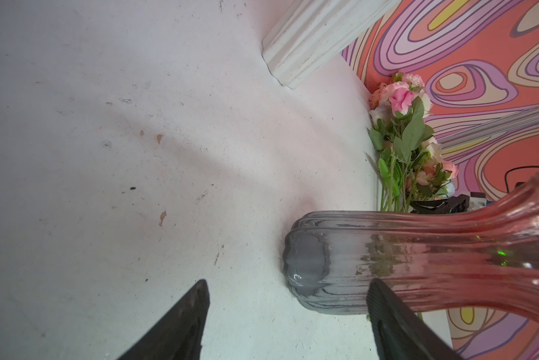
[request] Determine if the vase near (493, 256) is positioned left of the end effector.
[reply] No
